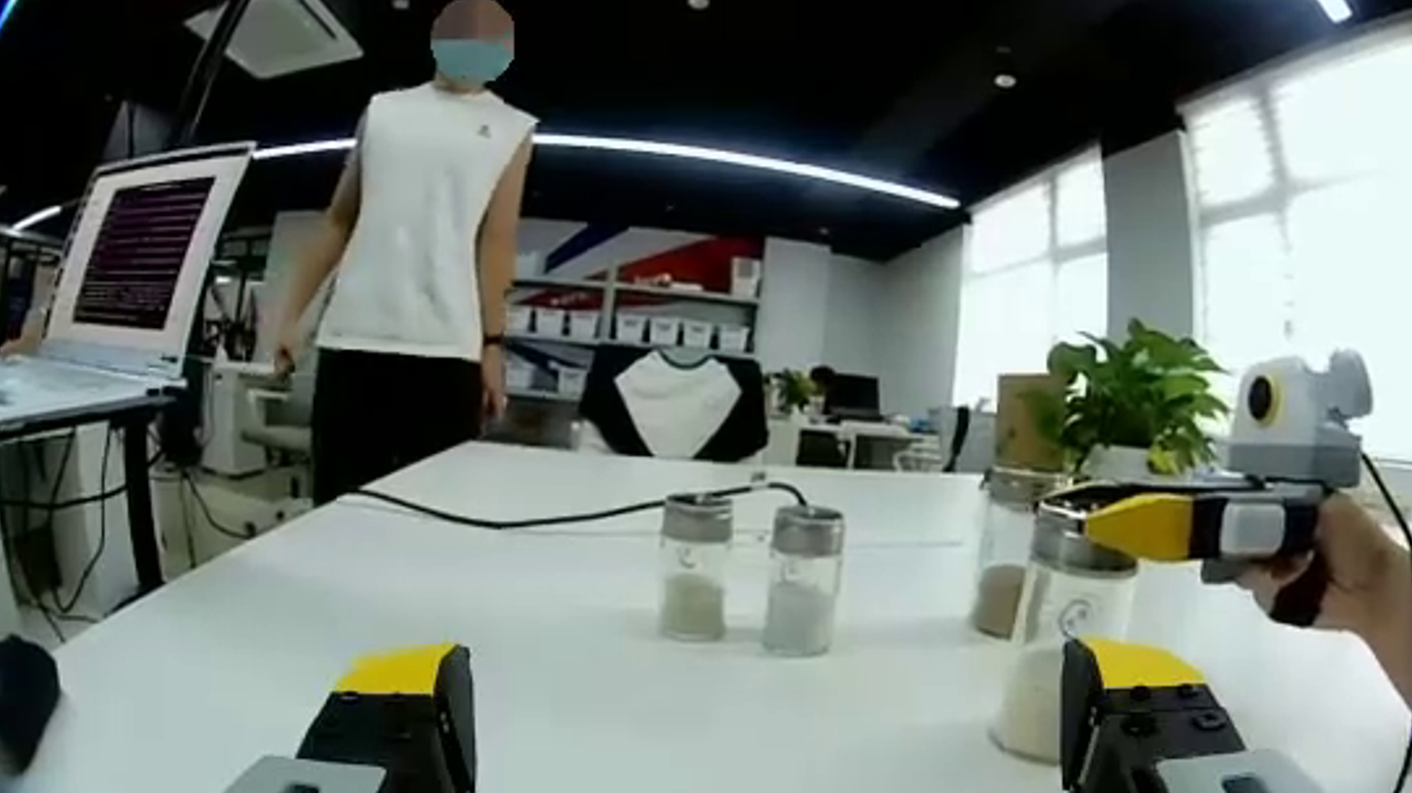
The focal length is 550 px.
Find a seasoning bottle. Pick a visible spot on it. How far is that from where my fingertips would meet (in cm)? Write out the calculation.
Where the fingertips would meet: at (762, 621), depth ≈ 12.4 cm
Seasoning bottle: at (810, 533), depth ≈ 32.0 cm
Ahead = object depth - fingertip depth = 32.0 - 12.4 = 19.6 cm
Right of the fingertips ≈ 2.5 cm
Down from the fingertips ≈ 2.3 cm
Distance = sqrt(ahead^2 + right^2 + down^2) = sqrt(19.6^2 + 2.5^2 + 2.3^2) = 19.9 cm
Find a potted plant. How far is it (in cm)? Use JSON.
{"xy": [1134, 408], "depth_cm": 79.0}
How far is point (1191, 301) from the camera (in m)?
2.10
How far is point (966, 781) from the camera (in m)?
0.19
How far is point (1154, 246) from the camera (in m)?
2.33
